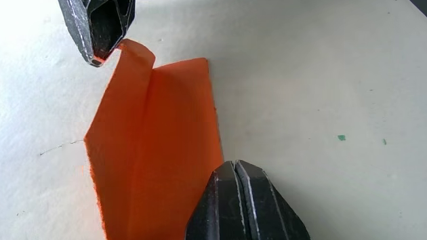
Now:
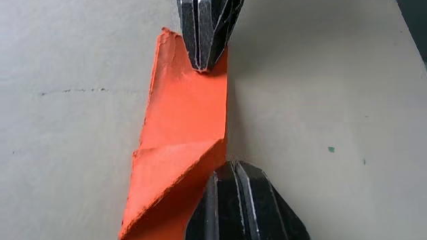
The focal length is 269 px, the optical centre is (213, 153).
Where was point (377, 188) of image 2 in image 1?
[406, 169]
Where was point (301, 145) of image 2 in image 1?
[302, 142]
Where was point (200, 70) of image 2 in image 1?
moved
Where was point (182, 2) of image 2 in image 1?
moved
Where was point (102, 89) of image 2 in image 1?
hidden
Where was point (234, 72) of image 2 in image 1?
[217, 86]
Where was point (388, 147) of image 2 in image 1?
[408, 120]
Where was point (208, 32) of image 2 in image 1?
moved
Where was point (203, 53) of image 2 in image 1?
moved
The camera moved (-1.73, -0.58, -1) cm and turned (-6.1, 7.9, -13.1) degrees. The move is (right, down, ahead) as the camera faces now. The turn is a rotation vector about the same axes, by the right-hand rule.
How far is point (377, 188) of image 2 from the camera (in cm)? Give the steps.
In image 1: (406, 169)
Lens distortion: small
With the camera's turn undone = (406, 169) rotated by (6.1, -7.9, 13.1) degrees = (349, 176)
Shift in x = 349 - 377 = -28 px
Pixels from centre = 349 - 213 = 136 px
Depth = (focal length × move right - pixels from centre × move ahead) / shift = (269 × (-1.73) - 136 × (-1)) / (-28) = (-465.37 - (-136)) / (-28) = -329.37 / (-28) = 11.8 cm
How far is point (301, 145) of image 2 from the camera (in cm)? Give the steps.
In image 1: (302, 142)
Lens distortion: small
With the camera's turn undone = (302, 142) rotated by (6.1, -7.9, 13.1) degrees = (266, 130)
Shift in x = 266 - 301 = -35 px
Pixels from centre = 266 - 213 = 53 px
Depth = (focal length × move right - pixels from centre × move ahead) / shift = (269 × (-1.73) - 53 × (-1)) / (-35) = (-465.37 - (-53)) / (-35) = -412.37 / (-35) = 11.8 cm
